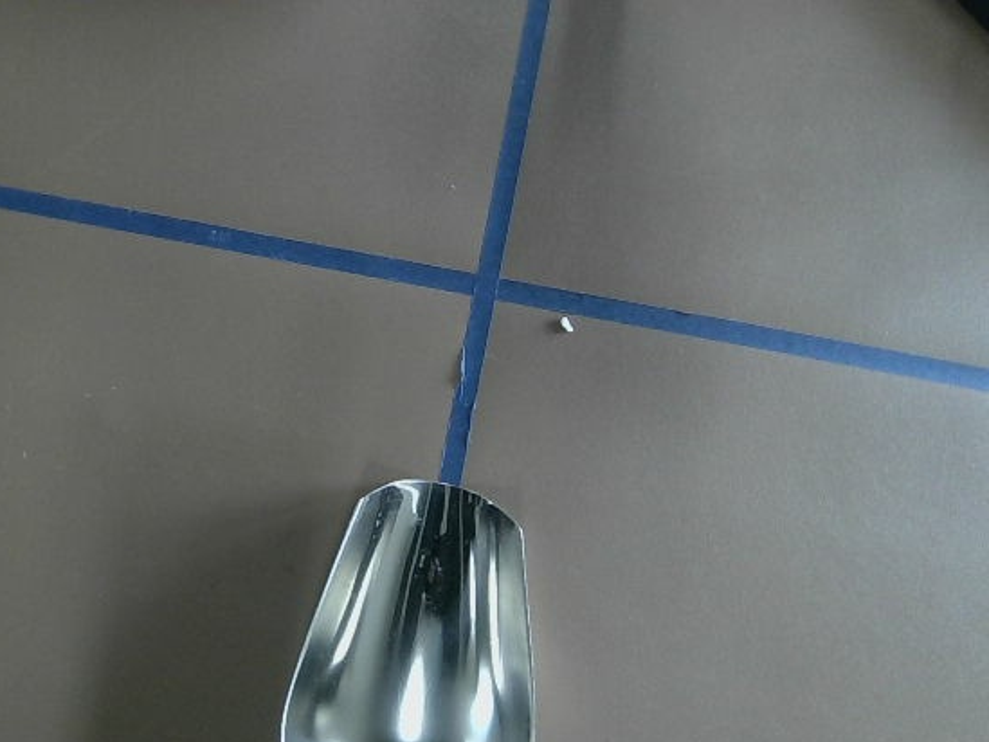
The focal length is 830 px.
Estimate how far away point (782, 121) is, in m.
0.374
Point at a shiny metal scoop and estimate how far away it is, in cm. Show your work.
Pixel: (406, 730)
Endpoints: (296, 672), (530, 672)
Size in pixels = 530 - 296 = 234 px
Physical size ≈ 9.6 cm
Depth = focal length × physical size / size in pixels = 830 × 9.6 / 234 = 34.1 cm
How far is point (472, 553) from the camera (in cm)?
35.2
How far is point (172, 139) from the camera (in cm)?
37.0
